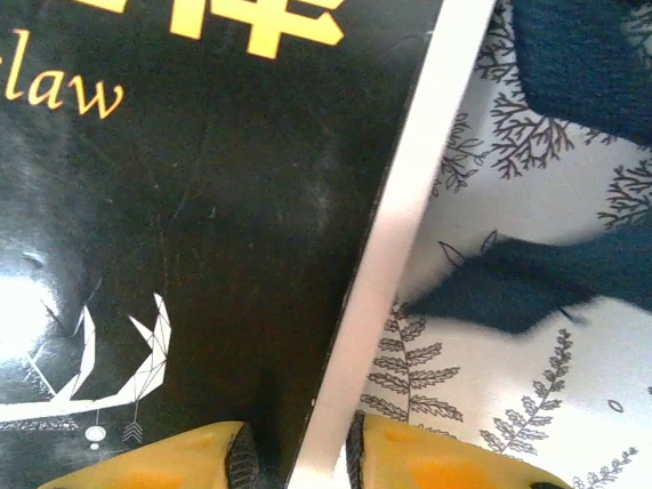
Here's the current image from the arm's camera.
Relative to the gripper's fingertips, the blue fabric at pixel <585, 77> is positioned 1.9 inches to the right, 2.7 inches up and 0.3 inches forward.
